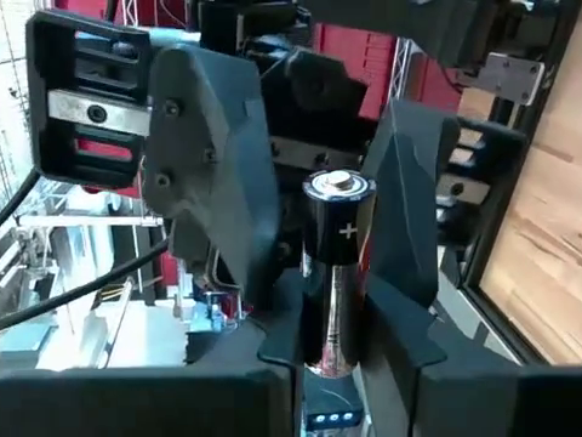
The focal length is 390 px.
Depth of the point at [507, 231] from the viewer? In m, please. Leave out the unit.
0.555
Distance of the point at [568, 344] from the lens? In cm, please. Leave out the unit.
45.2
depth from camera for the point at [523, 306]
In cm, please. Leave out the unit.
52.4
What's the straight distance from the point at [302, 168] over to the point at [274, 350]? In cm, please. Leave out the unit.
11.1
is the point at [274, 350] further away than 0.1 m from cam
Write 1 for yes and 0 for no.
0
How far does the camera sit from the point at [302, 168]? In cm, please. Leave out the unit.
16.4
